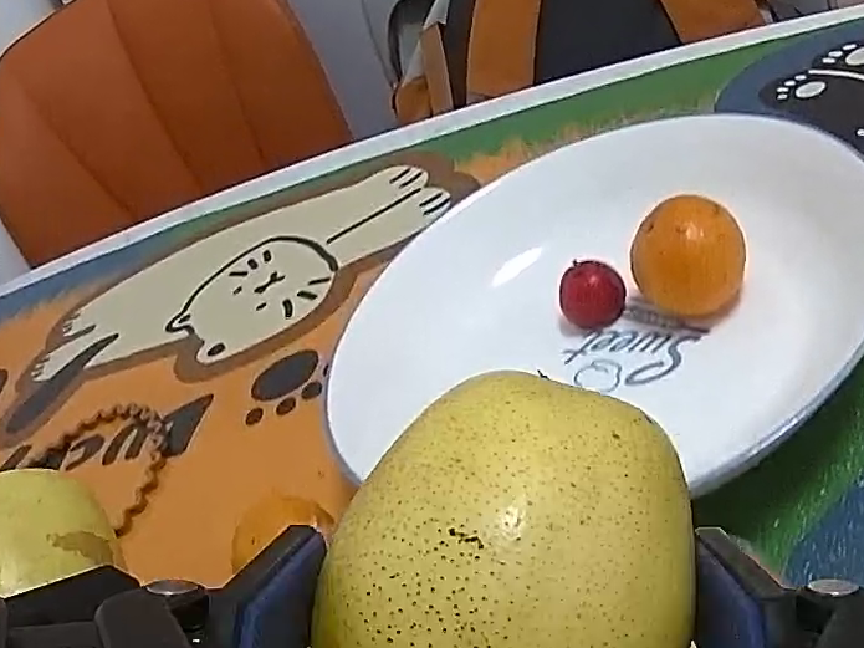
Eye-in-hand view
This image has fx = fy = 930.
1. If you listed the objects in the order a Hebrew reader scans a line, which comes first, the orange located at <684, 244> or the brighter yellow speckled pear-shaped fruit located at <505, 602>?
The orange
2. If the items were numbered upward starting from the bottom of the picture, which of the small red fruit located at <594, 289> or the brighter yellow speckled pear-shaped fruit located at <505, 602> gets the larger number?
The small red fruit
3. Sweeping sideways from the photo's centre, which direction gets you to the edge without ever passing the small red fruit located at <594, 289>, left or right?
Left
